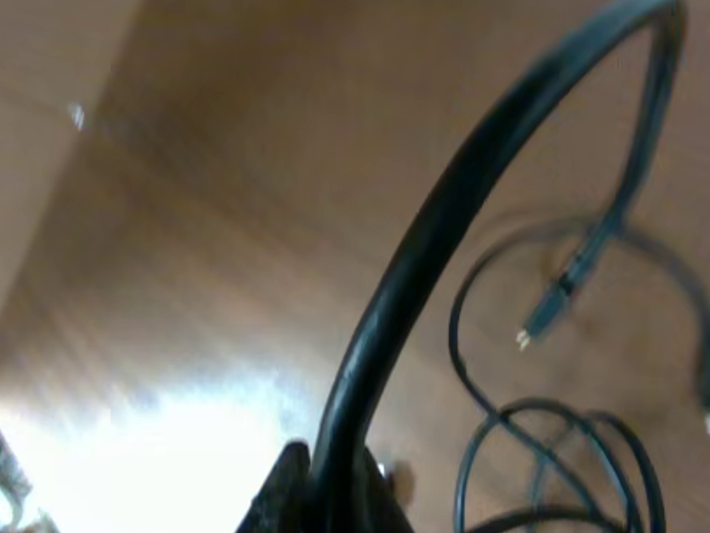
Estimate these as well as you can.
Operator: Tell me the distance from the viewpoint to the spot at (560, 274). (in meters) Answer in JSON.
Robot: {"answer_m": 0.359}
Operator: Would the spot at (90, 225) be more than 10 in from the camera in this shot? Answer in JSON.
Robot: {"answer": true}
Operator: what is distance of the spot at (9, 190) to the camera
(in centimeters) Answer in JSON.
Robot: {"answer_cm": 65.5}
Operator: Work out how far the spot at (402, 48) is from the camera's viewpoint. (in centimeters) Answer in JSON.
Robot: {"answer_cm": 45.2}
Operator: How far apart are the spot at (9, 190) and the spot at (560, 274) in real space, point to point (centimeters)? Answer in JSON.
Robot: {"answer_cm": 62.0}
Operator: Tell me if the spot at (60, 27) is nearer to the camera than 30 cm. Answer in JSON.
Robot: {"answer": false}
